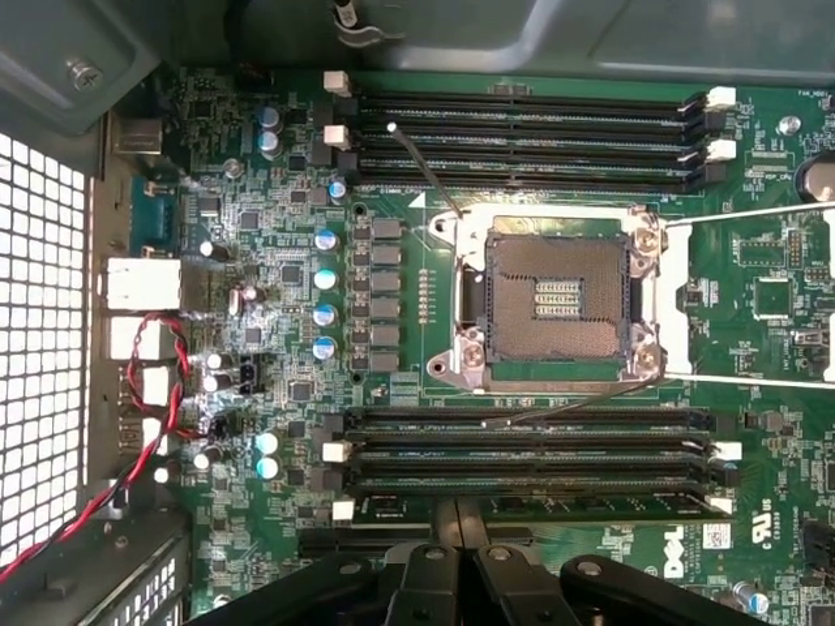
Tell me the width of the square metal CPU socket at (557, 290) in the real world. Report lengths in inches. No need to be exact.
About 2 in.
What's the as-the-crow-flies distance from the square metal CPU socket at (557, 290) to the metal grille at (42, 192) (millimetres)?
177 mm
